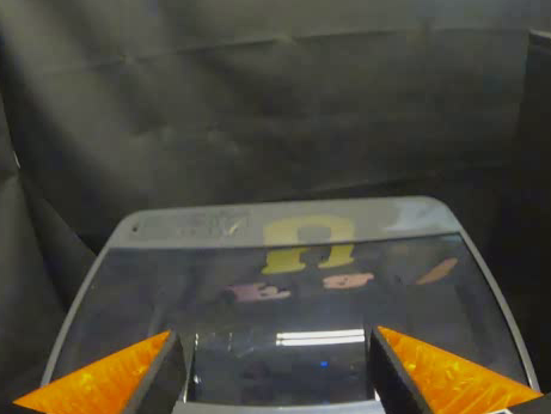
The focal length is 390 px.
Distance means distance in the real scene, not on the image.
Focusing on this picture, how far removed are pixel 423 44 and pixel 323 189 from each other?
1.097ft

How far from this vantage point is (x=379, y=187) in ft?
2.209

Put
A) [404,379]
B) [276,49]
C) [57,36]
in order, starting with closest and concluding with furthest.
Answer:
[404,379] → [57,36] → [276,49]

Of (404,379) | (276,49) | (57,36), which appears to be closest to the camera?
(404,379)

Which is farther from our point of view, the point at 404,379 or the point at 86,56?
the point at 86,56

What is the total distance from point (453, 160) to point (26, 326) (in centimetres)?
84.7

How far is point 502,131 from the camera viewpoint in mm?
643

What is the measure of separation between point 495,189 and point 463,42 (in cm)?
33.7

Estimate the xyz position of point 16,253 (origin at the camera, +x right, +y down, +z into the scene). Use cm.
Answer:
(-41.6, 9.4, 52.8)

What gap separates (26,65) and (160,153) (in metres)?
0.263

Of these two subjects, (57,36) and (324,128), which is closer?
(57,36)

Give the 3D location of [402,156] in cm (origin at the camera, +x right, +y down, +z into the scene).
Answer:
(22.1, -9.9, 65.2)

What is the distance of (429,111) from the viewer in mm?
621

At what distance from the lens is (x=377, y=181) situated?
66.8 cm

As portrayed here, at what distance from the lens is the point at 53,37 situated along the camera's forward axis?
17.49 inches

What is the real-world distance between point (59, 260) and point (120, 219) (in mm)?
140

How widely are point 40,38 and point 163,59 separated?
0.635 ft

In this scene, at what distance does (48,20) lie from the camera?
0.429m

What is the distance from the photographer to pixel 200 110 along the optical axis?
0.569 m

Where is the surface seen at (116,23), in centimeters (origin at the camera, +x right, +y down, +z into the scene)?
(-23.2, -29.8, 47.2)

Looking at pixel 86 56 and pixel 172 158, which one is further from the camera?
pixel 172 158

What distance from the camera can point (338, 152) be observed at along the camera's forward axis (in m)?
0.638

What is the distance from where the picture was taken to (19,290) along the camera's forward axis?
0.545 m
